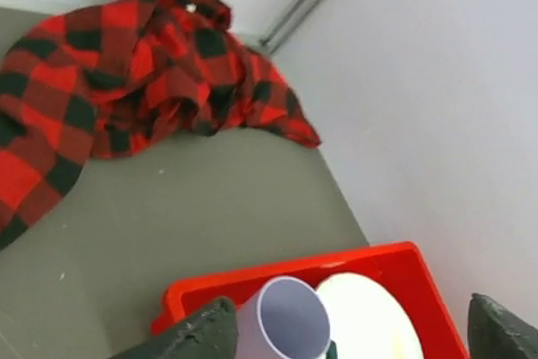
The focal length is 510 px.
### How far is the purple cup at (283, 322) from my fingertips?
approx. 39.7 centimetres

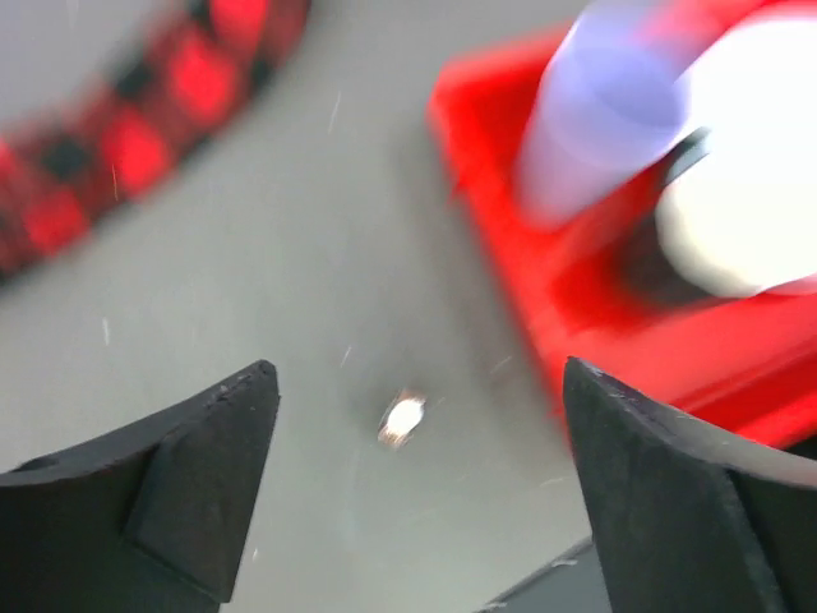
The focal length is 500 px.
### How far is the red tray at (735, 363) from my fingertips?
approx. 32.3 centimetres

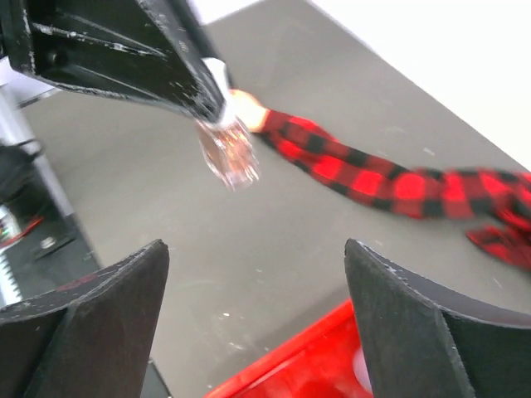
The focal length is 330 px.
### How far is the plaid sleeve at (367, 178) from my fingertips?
approx. 43.3 centimetres

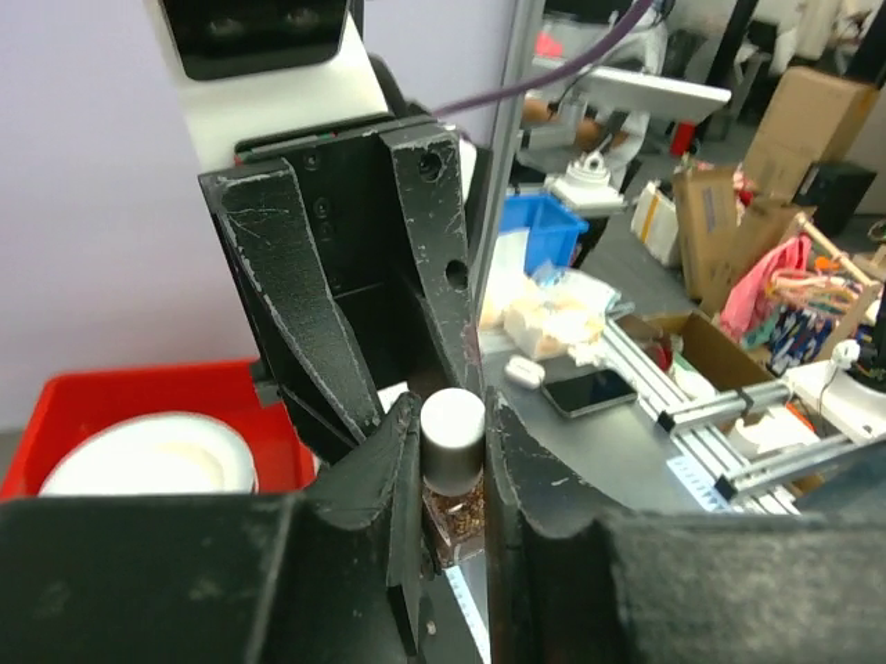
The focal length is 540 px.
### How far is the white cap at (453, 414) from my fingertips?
approx. 2.7 centimetres

